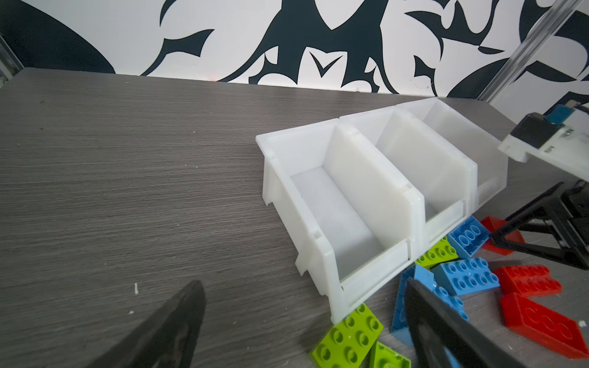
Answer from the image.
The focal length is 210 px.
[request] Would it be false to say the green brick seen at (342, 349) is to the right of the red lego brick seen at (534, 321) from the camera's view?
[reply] yes
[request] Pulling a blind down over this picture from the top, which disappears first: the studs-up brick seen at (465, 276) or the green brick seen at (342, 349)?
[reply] the studs-up brick
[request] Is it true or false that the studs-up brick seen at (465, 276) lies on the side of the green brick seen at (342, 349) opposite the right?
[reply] false
